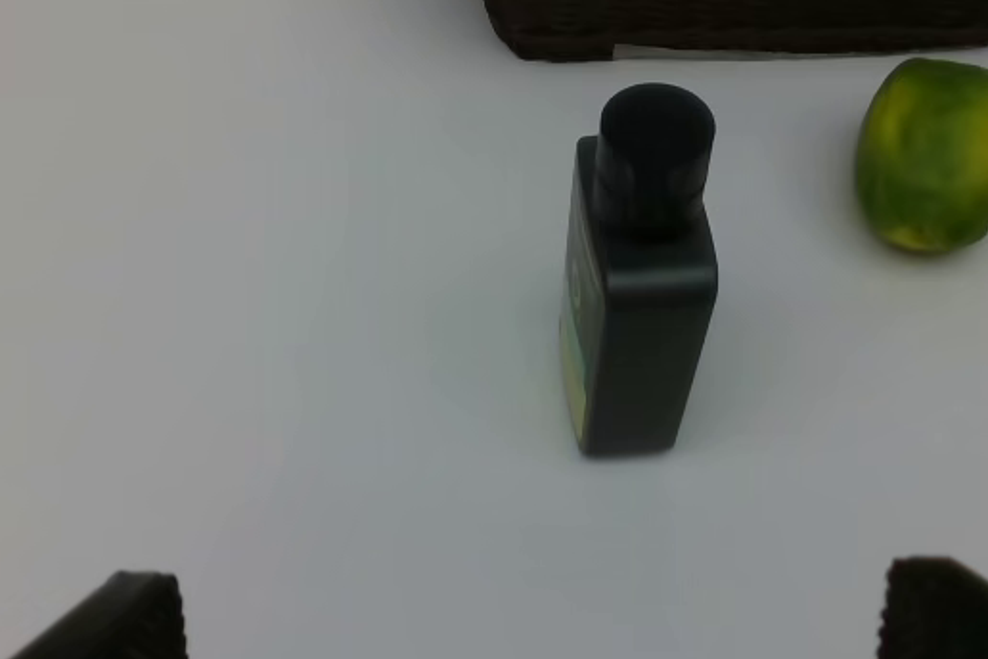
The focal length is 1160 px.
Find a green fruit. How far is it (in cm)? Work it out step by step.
Position in the image: (943, 135)
Edges: (918, 250), (960, 63)
Size in the image = √((960 − 918)² + (250 − 63)²) = 192 px
Real size ≈ 7.7 cm
Depth = focal length × real size ÷ size in the image = 1160 × 7.7 ÷ 192 = 46.5 cm
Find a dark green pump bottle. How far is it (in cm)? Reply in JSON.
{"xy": [640, 253], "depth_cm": 33.5}
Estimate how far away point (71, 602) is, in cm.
37.8
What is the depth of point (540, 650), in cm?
37.1
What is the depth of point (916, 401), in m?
0.43
